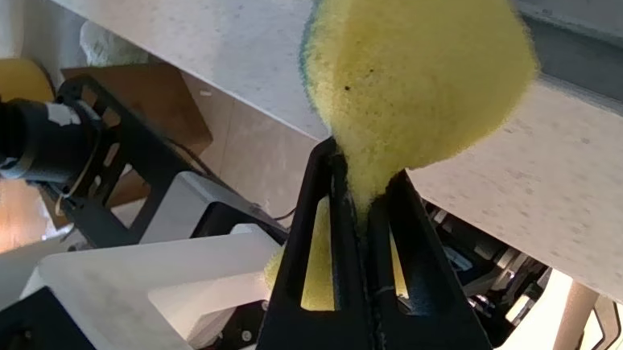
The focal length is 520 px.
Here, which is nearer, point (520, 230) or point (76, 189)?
point (520, 230)

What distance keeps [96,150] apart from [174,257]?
0.271 m

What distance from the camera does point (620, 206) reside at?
11.19 inches

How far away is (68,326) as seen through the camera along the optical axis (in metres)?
0.251

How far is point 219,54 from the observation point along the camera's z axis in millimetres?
440

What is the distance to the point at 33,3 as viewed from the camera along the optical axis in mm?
2314

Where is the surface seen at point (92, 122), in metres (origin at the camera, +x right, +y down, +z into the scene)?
(-0.245, -0.059, 0.578)

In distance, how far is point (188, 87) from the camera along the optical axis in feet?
5.828

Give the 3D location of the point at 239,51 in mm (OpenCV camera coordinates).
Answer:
(-60, -101, 427)

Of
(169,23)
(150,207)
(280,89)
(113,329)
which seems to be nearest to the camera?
(113,329)

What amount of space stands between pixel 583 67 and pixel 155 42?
1.183ft

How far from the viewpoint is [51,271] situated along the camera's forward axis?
0.272 meters

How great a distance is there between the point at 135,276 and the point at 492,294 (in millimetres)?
887

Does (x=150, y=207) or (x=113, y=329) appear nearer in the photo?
(x=113, y=329)

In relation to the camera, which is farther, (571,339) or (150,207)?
(571,339)

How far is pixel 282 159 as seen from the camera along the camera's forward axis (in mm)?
1624

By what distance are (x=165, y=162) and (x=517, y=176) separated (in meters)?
0.359

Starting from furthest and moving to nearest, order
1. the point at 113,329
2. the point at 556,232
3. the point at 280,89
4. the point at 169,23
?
the point at 169,23
the point at 280,89
the point at 556,232
the point at 113,329

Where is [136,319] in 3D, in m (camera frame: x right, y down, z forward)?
(-0.095, 0.078, 0.279)

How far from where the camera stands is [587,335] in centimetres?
95.2

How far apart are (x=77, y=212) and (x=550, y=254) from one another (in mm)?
496

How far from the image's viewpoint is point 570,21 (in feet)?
1.515
